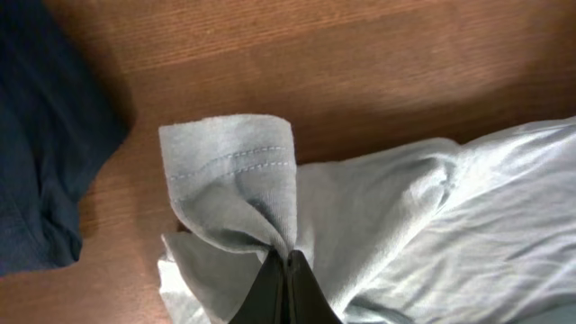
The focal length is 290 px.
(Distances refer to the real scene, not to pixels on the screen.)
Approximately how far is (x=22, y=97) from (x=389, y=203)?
0.253m

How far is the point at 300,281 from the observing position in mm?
71

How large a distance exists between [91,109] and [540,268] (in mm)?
364

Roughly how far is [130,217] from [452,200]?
24.8cm

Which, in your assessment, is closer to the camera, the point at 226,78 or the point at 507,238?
the point at 226,78

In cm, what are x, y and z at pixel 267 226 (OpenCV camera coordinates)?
(-0.7, 2.1, 9.7)

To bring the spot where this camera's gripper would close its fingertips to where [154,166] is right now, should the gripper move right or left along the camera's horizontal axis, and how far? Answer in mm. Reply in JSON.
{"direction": "left", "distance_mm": 98}

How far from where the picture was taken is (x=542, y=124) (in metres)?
0.218

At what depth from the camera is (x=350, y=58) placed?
209mm

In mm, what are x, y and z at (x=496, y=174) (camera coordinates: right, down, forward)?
(161, 9, 226)

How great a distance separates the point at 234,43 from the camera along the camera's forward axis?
202mm

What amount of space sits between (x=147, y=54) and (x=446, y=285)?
0.293 meters

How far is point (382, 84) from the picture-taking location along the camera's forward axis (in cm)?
21.4

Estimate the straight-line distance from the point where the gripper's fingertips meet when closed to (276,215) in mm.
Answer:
17

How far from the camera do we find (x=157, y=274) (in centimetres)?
23.2

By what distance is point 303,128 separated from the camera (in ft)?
0.710

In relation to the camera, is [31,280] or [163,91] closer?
[163,91]

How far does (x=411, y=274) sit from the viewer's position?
9.47 inches

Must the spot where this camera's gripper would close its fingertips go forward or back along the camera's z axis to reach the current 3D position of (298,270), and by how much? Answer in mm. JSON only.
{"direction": "back", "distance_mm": 18}

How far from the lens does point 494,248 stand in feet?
0.785

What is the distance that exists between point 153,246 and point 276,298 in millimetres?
195

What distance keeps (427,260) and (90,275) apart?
27.2cm

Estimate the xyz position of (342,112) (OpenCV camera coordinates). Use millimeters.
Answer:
(39, -37, 216)

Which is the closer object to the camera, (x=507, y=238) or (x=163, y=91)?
(x=163, y=91)

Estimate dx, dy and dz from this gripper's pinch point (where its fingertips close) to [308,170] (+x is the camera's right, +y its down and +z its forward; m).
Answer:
(0.015, -0.028, 0.124)
